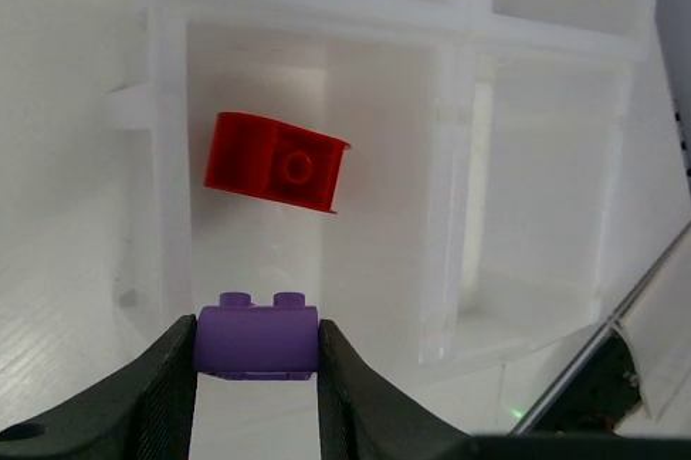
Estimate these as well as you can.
(1) The red brick at pixel 275,162: how wide?
A. 0.4 cm B. 0.8 cm C. 1.6 cm D. 3.2 cm
Solution: D.
(2) Figure out the length of the red brick at pixel 275,162.
A. 3.6 cm B. 13.4 cm C. 8.7 cm D. 5.6 cm
Solution: D.
(3) distance camera the purple brick at pixel 256,331
A. 7.2 cm B. 25.7 cm C. 3.8 cm D. 13.6 cm
Solution: D.
(4) Which has more distance from the camera: the red brick at pixel 275,162 or the tray?
A. the tray B. the red brick
Solution: B.
